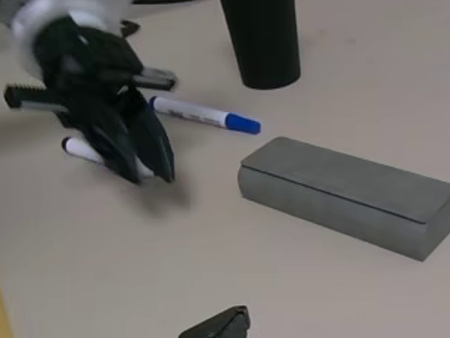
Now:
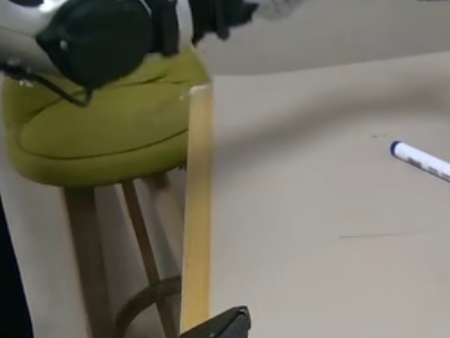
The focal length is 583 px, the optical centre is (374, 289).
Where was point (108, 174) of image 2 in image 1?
out of view
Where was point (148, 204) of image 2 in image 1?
out of view
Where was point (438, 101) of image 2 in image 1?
[187, 54]
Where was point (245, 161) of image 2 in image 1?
out of view
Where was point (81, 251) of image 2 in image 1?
out of view
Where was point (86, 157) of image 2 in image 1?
out of view
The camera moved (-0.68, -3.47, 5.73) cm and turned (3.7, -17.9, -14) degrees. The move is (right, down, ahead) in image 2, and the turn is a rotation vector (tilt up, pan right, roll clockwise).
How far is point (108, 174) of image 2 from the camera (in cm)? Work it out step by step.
Match in image 1: out of view, so can't triangulate
Depth ≈ 86.1 cm
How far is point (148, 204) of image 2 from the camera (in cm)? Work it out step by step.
Match in image 1: out of view, so can't triangulate
Depth ≈ 114.9 cm
